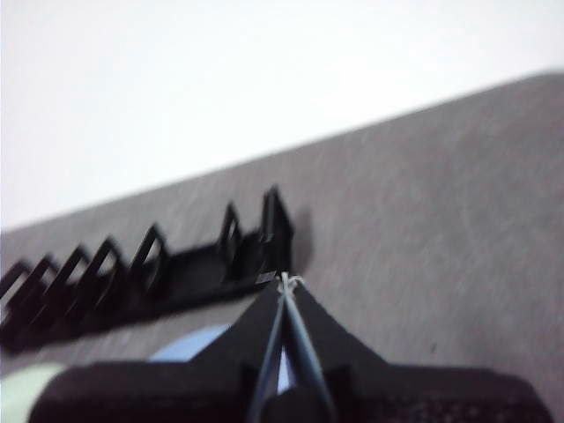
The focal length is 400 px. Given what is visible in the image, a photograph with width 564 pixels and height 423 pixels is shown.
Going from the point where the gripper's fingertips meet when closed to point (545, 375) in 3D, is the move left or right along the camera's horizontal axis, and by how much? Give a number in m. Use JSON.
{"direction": "right", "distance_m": 0.188}

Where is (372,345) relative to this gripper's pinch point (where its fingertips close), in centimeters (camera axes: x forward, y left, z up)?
(22.7, -7.5, -9.6)

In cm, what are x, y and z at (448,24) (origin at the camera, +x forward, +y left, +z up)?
(66.6, -26.5, 31.1)

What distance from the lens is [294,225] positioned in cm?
55.8

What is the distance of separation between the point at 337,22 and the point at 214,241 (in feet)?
1.39

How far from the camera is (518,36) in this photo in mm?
670

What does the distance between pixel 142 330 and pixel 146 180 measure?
45.6 cm

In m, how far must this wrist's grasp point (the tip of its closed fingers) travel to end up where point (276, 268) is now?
0.32

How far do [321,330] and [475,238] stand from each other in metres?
0.38

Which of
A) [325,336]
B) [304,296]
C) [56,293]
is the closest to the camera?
[325,336]

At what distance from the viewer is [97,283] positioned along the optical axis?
547 mm

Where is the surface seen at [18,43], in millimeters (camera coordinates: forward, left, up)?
(716, 490, 302)

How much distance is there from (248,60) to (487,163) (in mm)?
440

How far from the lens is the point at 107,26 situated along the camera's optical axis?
69.9cm

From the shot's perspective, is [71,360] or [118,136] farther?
[118,136]

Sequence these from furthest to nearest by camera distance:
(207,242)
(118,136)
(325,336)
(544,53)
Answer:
1. (118,136)
2. (544,53)
3. (207,242)
4. (325,336)

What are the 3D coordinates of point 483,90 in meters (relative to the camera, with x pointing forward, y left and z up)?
(0.714, -0.347, 0.215)

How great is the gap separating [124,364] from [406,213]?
46.9cm

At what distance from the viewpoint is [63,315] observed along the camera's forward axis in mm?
503

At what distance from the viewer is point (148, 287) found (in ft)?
1.71

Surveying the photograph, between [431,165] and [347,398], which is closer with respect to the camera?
[347,398]

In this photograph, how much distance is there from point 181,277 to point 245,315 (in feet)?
1.50

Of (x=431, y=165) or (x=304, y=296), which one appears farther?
(x=431, y=165)

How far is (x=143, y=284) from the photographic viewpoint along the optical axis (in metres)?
0.53

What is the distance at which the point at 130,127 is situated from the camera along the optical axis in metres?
0.80

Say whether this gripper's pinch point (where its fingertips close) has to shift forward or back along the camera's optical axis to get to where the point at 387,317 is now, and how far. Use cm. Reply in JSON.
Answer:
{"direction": "forward", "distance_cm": 24.5}

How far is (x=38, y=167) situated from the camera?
0.85 metres
